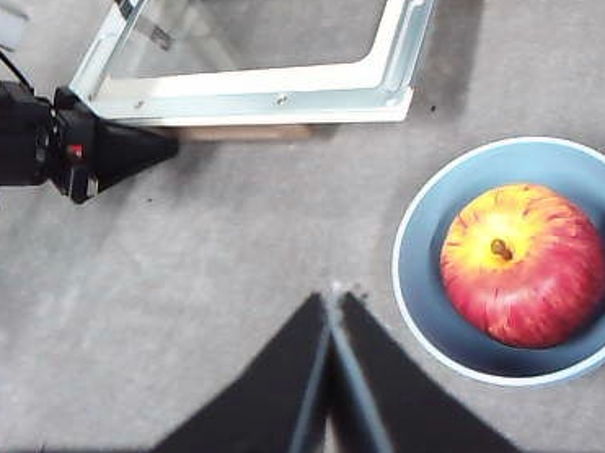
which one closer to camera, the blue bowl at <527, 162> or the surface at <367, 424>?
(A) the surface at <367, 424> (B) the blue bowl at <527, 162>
A
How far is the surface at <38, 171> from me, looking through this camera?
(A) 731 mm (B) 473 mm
B
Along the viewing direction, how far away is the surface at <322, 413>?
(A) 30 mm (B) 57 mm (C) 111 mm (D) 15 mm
C
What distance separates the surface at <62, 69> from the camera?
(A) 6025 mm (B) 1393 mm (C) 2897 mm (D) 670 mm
D
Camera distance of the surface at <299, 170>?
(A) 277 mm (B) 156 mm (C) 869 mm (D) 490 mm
D
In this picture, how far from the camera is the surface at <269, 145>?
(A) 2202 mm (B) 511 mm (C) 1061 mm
B
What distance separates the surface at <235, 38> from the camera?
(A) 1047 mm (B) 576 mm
B
